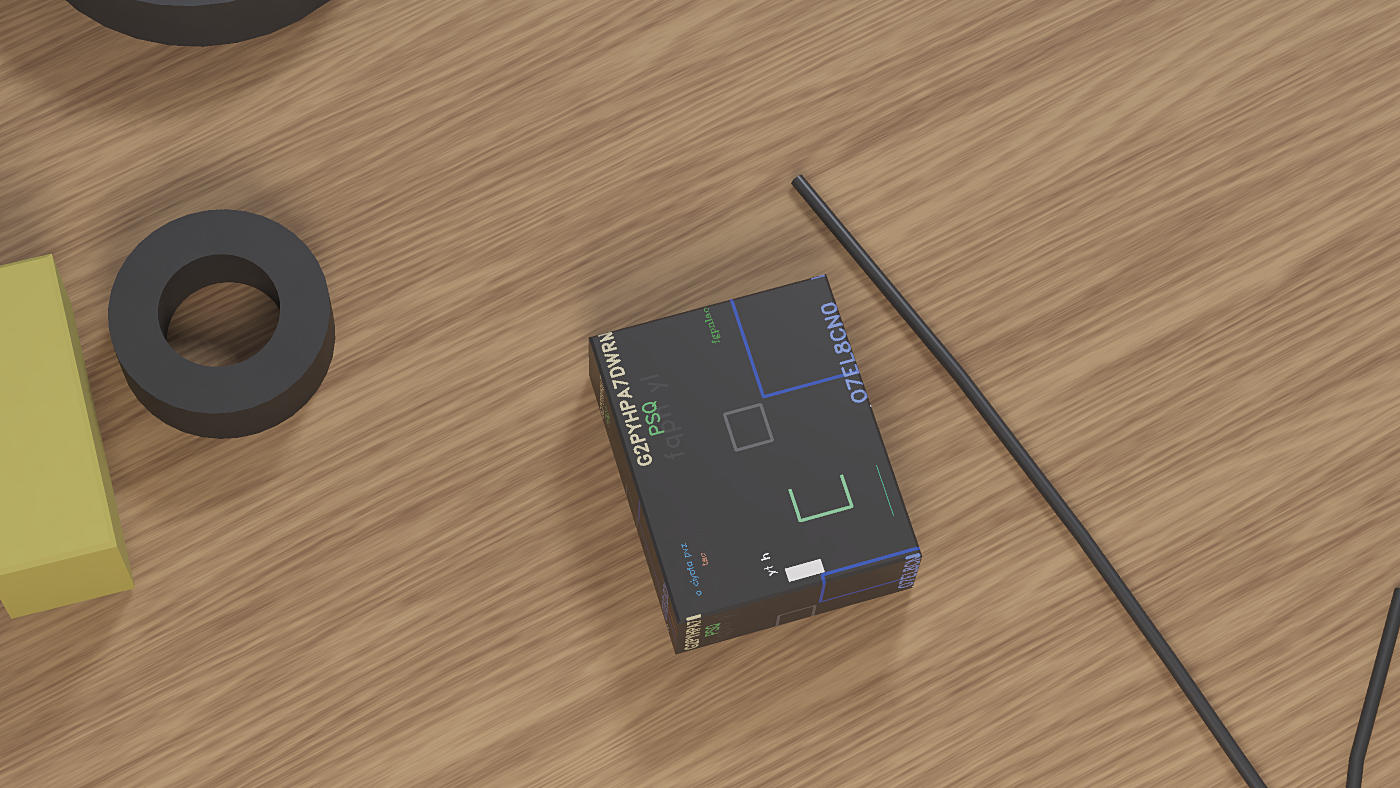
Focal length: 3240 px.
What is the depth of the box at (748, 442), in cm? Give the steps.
Physical size ≈ 8.5 cm
Edges: (706, 306), (802, 618)
Size in pixels = sqrt((802 - 706)^2 + (618 - 306)^2) = 326 px
Depth = focal length * physical size / size in pixels = 3240 * 8.5 / 326 = 84.5 cm
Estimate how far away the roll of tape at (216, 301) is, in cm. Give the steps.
Physical size ≈ 6.1 cm
Edges: (197, 213), (246, 435)
Size in pixels = sqrt((246 - 197)^2 + (435 - 213)^2) = 227 px
Depth = focal length * physical size / size in pixels = 3240 * 6.1 / 227 = 87.1 cm
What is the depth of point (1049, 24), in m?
0.909
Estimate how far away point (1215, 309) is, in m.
0.879
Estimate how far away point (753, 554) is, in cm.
82.0
